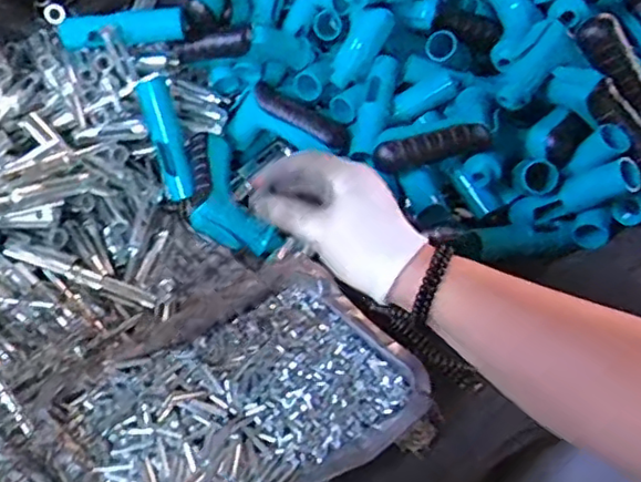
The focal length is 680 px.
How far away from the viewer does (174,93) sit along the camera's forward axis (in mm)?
710

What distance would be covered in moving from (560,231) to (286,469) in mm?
359

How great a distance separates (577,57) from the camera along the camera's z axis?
65.9 cm

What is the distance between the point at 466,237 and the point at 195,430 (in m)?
0.293

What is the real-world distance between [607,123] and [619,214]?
0.281 ft

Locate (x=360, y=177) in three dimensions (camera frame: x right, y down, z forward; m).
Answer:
(0.028, -0.045, 0.488)

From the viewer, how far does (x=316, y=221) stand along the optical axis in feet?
1.591

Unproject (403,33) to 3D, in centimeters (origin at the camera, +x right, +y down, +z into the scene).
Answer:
(9.0, -22.6, 74.3)

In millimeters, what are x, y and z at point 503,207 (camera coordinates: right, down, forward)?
(177, -32, 663)

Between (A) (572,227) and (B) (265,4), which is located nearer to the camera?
(A) (572,227)

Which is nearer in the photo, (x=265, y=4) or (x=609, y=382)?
(x=609, y=382)

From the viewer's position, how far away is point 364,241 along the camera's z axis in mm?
484

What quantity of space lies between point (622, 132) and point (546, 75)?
0.092m

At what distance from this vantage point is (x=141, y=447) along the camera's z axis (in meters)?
0.457

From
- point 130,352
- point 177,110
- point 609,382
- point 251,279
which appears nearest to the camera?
point 609,382

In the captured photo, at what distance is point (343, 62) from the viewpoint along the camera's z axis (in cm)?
69.7

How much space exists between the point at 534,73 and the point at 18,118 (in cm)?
49.3

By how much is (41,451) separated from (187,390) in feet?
0.352

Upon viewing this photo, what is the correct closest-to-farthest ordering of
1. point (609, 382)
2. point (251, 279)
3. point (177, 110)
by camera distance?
point (609, 382), point (251, 279), point (177, 110)

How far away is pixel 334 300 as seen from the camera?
22.53 inches

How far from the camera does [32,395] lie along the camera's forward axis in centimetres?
47.1

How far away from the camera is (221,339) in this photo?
546mm

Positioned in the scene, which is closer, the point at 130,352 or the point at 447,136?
the point at 130,352
